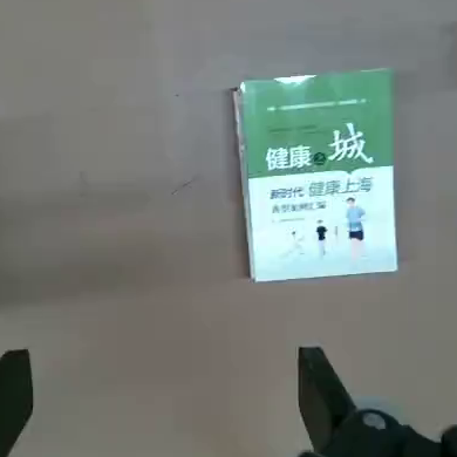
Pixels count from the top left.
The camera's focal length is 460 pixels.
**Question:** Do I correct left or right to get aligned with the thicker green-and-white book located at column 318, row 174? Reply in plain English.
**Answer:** Relative to the end effector, the thicker green-and-white book located at column 318, row 174 falls on the right.

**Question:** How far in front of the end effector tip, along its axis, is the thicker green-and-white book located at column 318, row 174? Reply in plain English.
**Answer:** The fingertips would draw even with the thicker green-and-white book located at column 318, row 174 after a forward move of 15.2 in.

